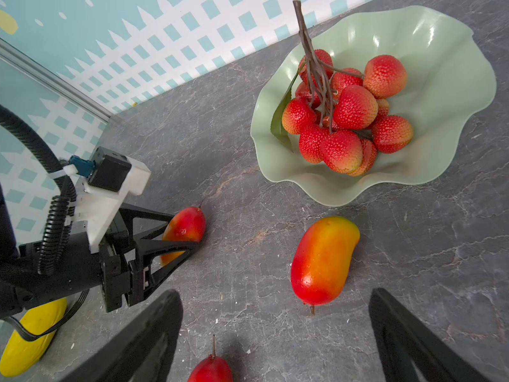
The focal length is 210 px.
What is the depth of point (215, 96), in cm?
46.4
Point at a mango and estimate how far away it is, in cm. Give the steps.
Position in the image: (324, 253)
Opposite edges: (296, 251), (348, 269)
Size in pixels = √((348 − 296)² + (269 − 251)²) = 55 px
Actual size ≈ 4.8 cm
Depth = focal length × actual size / size in pixels = 210 × 4.8 / 55 = 18.3 cm
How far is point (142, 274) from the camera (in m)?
0.229
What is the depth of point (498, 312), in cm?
15.6
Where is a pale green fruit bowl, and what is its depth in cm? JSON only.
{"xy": [451, 86], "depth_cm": 19.1}
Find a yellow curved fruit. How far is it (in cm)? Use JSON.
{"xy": [23, 353], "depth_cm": 35.1}
